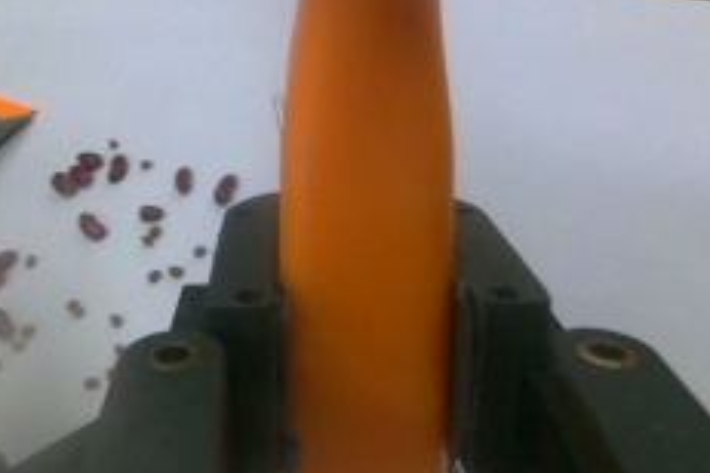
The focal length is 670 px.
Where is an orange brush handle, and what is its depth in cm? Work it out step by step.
Position in the image: (367, 121)
Edge pixels: (281, 208), (450, 209)
Size in the image = √((450 − 281)² + (209 − 208)²) = 169 px
Physical size ≈ 2.1 cm
Distance = focal length × physical size / size in the image = 670 × 2.1 / 169 = 8.3 cm
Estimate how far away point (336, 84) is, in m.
0.08
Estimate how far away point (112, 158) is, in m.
0.33
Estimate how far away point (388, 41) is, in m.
0.08
